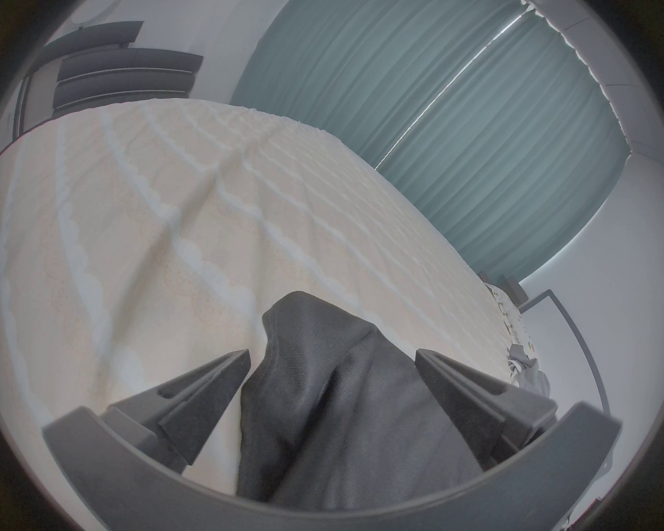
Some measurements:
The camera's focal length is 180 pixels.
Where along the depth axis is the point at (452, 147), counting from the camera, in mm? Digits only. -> 1009
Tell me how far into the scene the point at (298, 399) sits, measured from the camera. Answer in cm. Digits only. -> 8.0
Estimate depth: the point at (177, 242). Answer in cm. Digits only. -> 10.1
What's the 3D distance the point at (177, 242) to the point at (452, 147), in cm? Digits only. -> 157.9
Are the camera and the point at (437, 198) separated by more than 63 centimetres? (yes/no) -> yes
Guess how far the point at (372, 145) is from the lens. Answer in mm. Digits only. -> 1211
